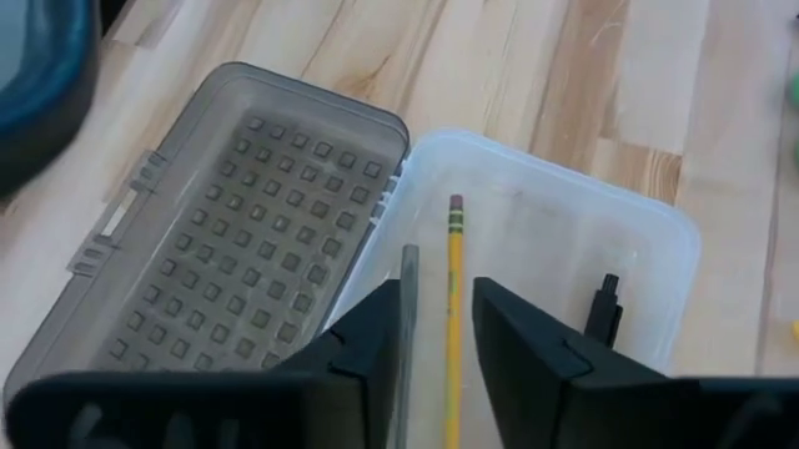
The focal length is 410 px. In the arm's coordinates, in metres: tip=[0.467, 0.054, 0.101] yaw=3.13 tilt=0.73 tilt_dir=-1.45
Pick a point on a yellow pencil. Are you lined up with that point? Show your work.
Yellow pencil: pixel (455, 311)
Spot straight below the gripper: (447, 338)
Error right in the picture ≈ 0.005 m
Error up in the picture ≈ 0.013 m
Picture right, in the arm's axes = (cos(yaw), sin(yaw)) = (cos(3.13), sin(3.13)) = (-1.000, 0.012)
Picture up, in the arm's axes = (-sin(yaw), cos(yaw)) = (-0.012, -1.000)
Move = error right · picture right + error up · picture up = 0.005 · (-1.000, 0.012) + 0.013 · (-0.012, -1.000) = (-0.005, -0.013) m
New position = tip + move = (0.467, 0.054) + (-0.005, -0.013) = (0.462, 0.041) m
Length of the move = √((-0.005)² + (-0.013)²) = 0.014 m
Lined up (within 0.02 m)? 0.014 < 0.02, so yes
